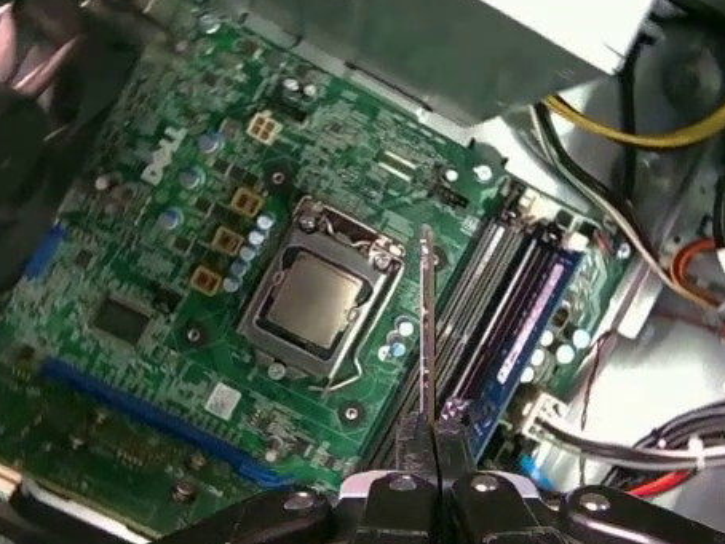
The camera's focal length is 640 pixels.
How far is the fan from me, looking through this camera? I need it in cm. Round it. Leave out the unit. 16
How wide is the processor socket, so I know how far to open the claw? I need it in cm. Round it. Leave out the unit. 5
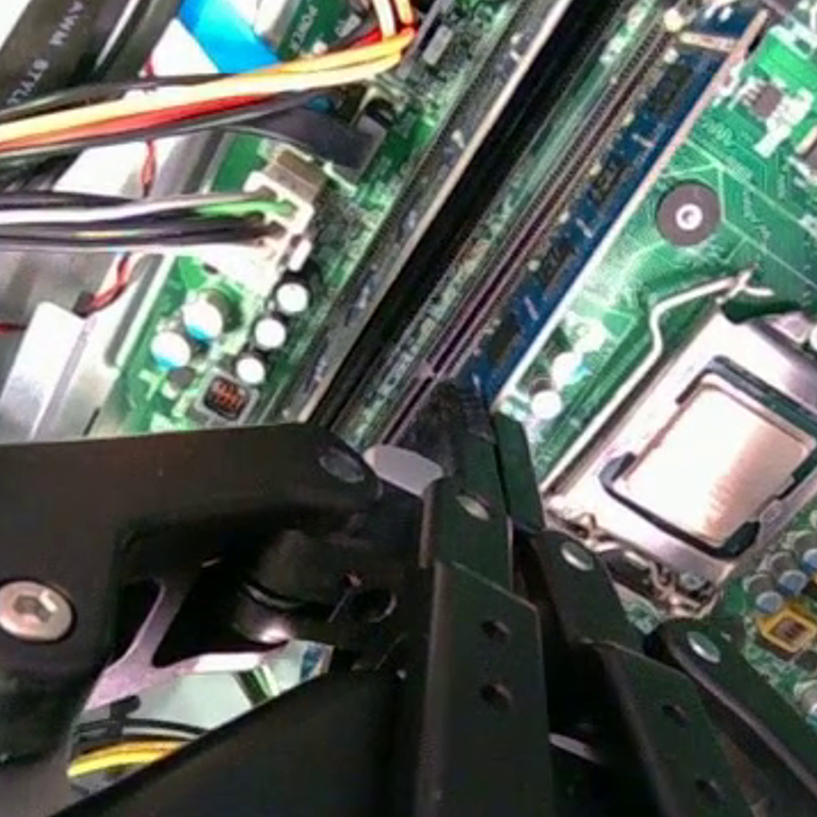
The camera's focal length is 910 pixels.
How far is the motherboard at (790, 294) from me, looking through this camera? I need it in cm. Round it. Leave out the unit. 18
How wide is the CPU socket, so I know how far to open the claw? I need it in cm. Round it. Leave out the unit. 6
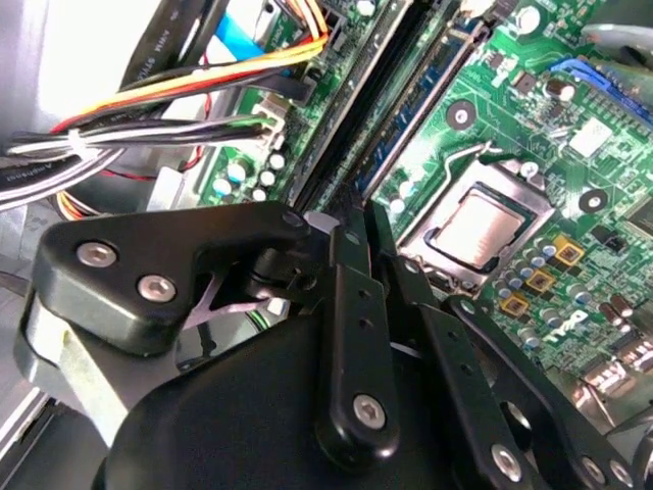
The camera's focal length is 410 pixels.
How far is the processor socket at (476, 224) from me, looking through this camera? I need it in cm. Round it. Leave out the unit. 18
